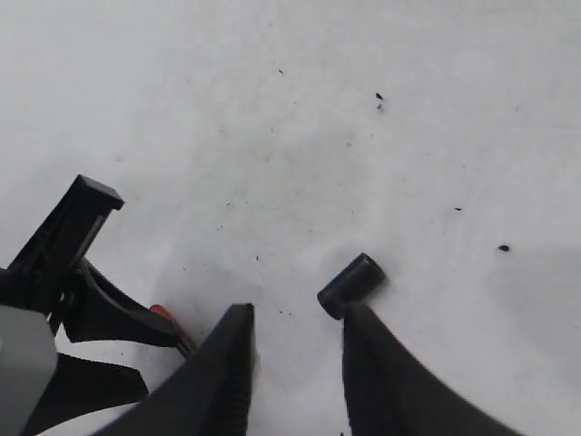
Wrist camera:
Prompt: what is distance of the spot at (x=554, y=297) to the camera
A) 36 cm B) 20 cm
Response: B

Prompt: From where this photo was taken, how far away is the spot at (x=284, y=167)?
A) 27 cm B) 51 cm C) 97 cm
Response: A

Prompt: I need the depth offset of the spot at (x=276, y=66) relative to the spot at (x=526, y=322), please.
A) 31 cm B) 9 cm C) 21 cm D) 14 cm
Response: B

Prompt: Give an estimate of the distance between the spot at (x=276, y=66) and the spot at (x=546, y=133).
A) 30 cm B) 16 cm
Response: B

Prompt: If you stretched a string from the spot at (x=526, y=322) straight to the spot at (x=307, y=306), how long would it be?
A) 11 cm B) 1 cm C) 5 cm D) 2 cm
Response: A

Prompt: camera to the spot at (x=100, y=27) distance pls
A) 81 cm B) 38 cm
Response: B

